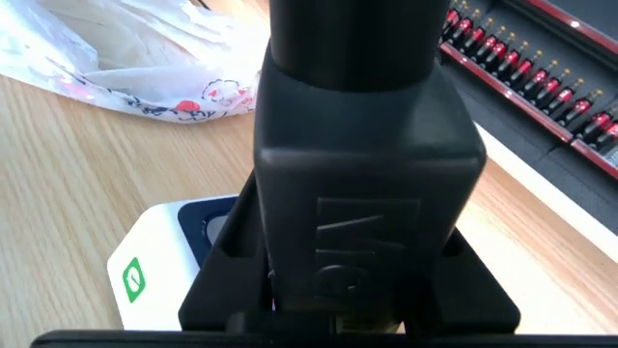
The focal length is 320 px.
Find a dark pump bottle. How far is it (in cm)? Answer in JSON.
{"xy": [370, 156], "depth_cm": 4.9}
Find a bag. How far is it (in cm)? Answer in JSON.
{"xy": [151, 58], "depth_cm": 37.7}
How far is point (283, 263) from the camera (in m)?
0.07
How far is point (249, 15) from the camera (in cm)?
62.2
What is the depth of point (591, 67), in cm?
167.4
